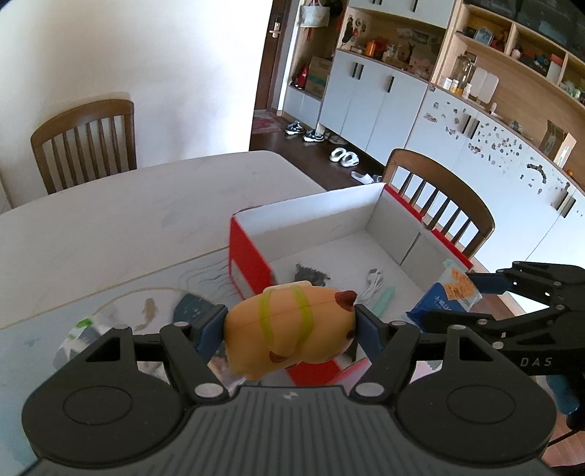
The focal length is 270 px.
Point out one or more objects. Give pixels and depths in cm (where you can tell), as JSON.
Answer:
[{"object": "packet", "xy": [446, 297]}, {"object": "printed mat", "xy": [73, 330], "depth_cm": 21.8}, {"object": "orange animal-shaped toy", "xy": [289, 330], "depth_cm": 11.4}, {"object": "pale table", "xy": [110, 220], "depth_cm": 40.2}, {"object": "red cardboard box", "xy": [249, 256], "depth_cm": 29.4}, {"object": "white cable", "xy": [373, 286]}]

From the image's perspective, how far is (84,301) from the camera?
291 mm

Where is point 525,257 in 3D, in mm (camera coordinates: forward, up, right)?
(1307, -91, 1526)

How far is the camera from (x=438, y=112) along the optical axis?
1536 millimetres

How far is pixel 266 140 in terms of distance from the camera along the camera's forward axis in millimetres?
2409

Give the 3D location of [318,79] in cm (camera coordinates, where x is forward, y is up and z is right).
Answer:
(231.2, 159.4, 24.7)

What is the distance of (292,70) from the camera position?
253.6 cm

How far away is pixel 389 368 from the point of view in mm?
67

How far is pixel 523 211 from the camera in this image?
1252 millimetres

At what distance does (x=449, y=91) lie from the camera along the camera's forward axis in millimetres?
1419

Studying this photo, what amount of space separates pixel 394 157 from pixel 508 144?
42.71 inches

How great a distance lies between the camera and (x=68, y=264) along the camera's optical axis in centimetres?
32.2

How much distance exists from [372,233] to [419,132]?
164.8 centimetres

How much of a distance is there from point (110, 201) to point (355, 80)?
2.21 metres

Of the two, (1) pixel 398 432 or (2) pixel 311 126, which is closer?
(1) pixel 398 432

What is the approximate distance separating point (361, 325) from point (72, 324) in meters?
0.36

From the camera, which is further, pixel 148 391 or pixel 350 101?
pixel 350 101

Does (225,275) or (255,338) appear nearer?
(255,338)
